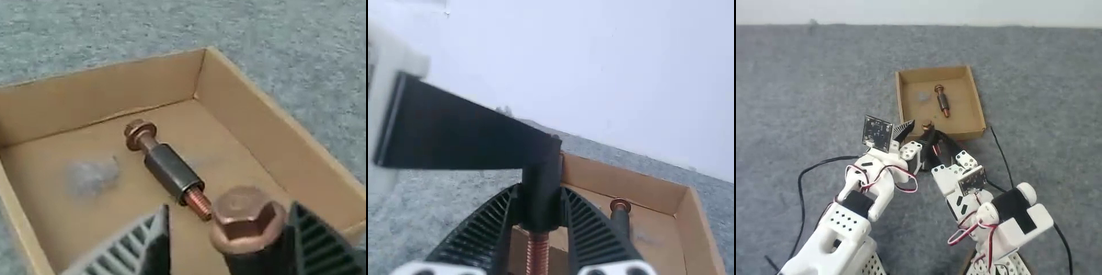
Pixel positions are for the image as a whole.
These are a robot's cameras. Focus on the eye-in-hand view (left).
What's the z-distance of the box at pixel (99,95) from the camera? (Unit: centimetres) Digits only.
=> 28.1
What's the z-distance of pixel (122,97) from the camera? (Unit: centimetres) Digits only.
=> 29.0
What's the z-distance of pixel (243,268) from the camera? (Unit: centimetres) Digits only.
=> 10.0
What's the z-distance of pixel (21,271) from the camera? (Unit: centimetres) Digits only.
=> 21.9
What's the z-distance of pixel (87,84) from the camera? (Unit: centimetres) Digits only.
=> 27.1
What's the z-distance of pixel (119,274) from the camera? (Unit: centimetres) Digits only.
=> 9.8
